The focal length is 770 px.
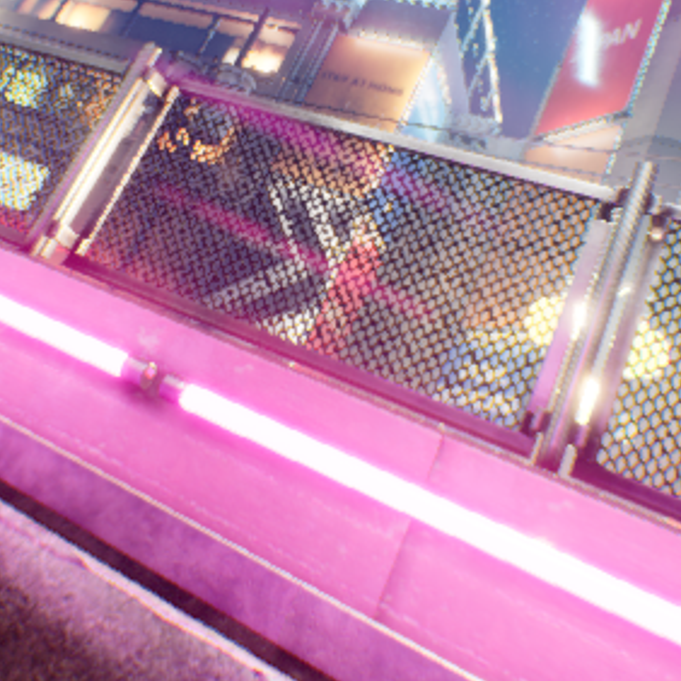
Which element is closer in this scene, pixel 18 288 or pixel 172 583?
pixel 172 583

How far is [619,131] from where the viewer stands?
14.4m

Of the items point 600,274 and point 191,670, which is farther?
point 600,274

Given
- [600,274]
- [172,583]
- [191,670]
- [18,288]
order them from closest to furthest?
[191,670] → [172,583] → [600,274] → [18,288]

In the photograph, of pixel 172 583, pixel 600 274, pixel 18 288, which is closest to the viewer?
pixel 172 583

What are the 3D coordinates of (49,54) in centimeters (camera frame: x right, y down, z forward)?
(-172, -170, 426)

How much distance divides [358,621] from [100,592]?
0.70 m

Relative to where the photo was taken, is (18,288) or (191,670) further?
(18,288)

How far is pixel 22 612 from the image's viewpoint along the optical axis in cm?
222

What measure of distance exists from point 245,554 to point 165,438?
80cm

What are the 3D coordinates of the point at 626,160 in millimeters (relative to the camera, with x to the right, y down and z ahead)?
(5267, -3438, 14163)

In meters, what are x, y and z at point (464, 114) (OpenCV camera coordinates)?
(3.56, -6.64, 21.62)

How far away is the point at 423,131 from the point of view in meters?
19.8

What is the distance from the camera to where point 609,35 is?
1599 cm

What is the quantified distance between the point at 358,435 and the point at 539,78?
134 ft

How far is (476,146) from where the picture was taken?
2126 cm

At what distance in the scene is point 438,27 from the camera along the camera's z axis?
18.8 m

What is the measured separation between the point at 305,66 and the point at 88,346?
1818cm

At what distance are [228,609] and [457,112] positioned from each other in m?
21.8

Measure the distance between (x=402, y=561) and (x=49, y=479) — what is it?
1.10 m

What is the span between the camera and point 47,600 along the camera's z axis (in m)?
2.22

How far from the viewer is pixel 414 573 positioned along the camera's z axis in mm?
2534

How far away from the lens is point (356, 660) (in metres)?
2.05
